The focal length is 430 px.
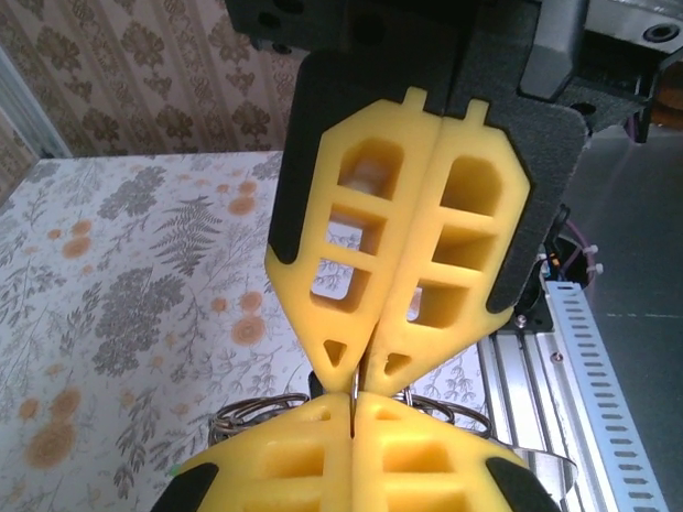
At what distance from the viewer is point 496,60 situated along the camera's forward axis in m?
0.075

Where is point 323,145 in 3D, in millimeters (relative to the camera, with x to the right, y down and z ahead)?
(-3, -20, 80)

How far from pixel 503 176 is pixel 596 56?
1.70 inches

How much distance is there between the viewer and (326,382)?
92 millimetres

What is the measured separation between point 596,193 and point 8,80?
93.9 cm

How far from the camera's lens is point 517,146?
0.079 meters

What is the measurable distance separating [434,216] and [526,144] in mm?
21

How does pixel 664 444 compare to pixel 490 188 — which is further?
pixel 664 444

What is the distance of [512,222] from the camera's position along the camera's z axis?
0.274 feet

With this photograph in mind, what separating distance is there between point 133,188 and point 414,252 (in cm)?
69.9

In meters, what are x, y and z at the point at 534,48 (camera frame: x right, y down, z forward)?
(0.034, -0.036, 0.075)

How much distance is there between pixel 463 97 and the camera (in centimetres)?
7.7

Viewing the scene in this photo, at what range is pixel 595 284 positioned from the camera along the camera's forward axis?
500mm

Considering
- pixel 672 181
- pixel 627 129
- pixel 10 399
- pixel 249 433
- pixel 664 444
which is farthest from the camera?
pixel 627 129

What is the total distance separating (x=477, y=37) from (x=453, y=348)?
60mm

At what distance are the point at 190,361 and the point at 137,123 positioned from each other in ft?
1.666

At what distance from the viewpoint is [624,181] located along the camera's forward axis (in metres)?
0.612

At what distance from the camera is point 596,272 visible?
506 mm

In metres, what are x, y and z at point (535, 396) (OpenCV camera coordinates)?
(0.193, 0.140, 0.422)

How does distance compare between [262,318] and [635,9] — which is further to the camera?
[262,318]

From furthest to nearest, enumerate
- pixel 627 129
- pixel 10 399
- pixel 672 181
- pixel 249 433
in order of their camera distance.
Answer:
pixel 627 129
pixel 672 181
pixel 10 399
pixel 249 433

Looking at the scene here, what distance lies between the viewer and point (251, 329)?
1.623ft

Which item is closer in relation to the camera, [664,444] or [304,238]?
[304,238]
